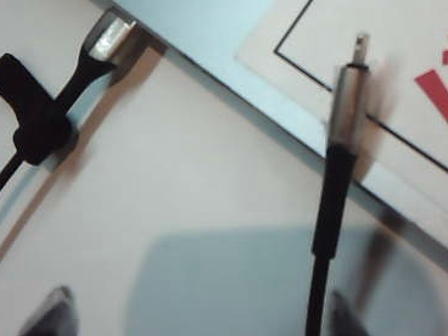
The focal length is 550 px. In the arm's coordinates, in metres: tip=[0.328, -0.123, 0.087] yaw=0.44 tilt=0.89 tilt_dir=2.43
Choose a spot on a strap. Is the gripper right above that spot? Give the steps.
Strap: at (32, 108)
Going straight down, the gripper lands at: (309, 300)
Gap right in the image ≈ -0.094 m
Gap up in the image ≈ 0.057 m
Image right, in the arm's axes = (cos(yaw), sin(yaw)) = (cos(0.44), sin(0.44)) = (0.905, 0.426)
Image up, in the arm's axes = (-sin(yaw), cos(yaw)) = (-0.426, 0.905)
Move = gap right × image right + gap up × image up = -0.094 × (0.905, 0.426) + 0.057 × (-0.426, 0.905) = (-0.109, 0.012) m
Goal = tip + move = (0.328, -0.123) + (-0.109, 0.012) = (0.219, -0.111) m
Length of the move = √((-0.109)² + 0.012²) = 0.110 m
Lined up (within 0.02 m)? 0.110 ≥ 0.02, so no
